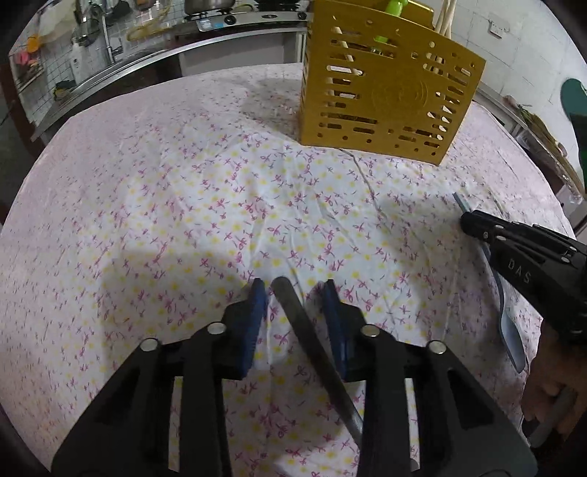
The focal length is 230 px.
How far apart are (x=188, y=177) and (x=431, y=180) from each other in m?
0.213

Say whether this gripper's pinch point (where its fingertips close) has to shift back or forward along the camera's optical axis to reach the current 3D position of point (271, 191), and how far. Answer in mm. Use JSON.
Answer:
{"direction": "forward", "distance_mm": 26}

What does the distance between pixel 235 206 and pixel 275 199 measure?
1.08 inches

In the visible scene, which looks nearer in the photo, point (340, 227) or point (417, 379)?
point (417, 379)

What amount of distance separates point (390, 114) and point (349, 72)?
0.051 meters

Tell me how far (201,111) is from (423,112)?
0.742ft

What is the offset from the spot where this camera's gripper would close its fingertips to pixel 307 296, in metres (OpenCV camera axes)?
(0.008, -0.001, -0.011)

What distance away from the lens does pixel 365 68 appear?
0.127m

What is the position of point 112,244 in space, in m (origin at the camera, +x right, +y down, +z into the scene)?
(-0.129, 0.007, 0.124)

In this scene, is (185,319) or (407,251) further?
(407,251)

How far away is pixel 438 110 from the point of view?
0.147 m

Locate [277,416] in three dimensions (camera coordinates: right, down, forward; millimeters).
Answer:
(-8, 90, 85)

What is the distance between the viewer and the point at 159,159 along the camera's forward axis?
0.553 feet

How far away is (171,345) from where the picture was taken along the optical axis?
0.233 feet

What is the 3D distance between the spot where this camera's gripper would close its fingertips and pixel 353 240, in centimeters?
5.0

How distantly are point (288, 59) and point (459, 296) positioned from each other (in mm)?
1253

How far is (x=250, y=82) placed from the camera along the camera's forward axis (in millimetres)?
262

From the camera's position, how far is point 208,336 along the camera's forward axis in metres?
0.072

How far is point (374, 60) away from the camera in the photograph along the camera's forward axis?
0.120 metres

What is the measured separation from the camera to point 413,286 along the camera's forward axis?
0.126 metres

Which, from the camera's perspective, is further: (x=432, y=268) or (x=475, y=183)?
(x=475, y=183)

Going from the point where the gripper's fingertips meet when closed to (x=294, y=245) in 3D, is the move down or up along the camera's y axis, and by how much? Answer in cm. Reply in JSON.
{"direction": "up", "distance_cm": 2.8}

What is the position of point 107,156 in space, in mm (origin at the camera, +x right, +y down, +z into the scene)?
(-203, -85, 173)

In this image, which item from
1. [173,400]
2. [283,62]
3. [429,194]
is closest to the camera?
[173,400]

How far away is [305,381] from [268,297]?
49mm

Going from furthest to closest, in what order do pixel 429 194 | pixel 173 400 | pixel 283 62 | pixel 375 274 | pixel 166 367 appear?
pixel 283 62 → pixel 429 194 → pixel 375 274 → pixel 173 400 → pixel 166 367

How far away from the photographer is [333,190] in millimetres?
160
